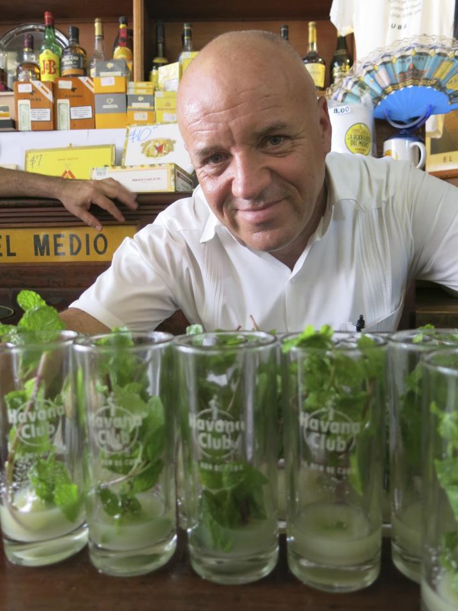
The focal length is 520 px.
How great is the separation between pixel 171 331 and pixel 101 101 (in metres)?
1.03

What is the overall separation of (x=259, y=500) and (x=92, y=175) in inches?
66.0

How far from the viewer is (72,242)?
71.6 inches

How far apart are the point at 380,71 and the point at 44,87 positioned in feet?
4.43

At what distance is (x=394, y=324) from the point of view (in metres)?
1.33

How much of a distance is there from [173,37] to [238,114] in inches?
64.6

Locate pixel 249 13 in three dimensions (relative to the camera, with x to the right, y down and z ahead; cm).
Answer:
(9, -132, 237)

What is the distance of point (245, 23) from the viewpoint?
242 centimetres

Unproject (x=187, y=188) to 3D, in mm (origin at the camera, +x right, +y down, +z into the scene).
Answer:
(-149, -419, 1867)

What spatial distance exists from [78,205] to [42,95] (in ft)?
2.51

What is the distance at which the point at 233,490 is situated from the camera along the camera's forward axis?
41 centimetres

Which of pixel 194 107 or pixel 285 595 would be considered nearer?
pixel 285 595

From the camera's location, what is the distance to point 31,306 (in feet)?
1.80

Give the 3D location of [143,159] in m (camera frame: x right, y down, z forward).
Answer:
(-0.32, -0.55, 1.96)

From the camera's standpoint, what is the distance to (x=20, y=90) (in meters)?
2.16

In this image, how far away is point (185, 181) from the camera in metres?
1.86

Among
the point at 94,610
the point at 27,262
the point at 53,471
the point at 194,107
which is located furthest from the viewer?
the point at 27,262

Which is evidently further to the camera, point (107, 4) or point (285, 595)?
point (107, 4)

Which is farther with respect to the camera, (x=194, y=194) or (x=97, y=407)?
(x=194, y=194)

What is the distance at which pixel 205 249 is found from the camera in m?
1.30

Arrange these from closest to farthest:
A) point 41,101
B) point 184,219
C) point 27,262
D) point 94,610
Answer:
point 94,610, point 184,219, point 27,262, point 41,101

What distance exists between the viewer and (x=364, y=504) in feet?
1.34

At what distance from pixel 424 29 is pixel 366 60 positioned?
0.39 m
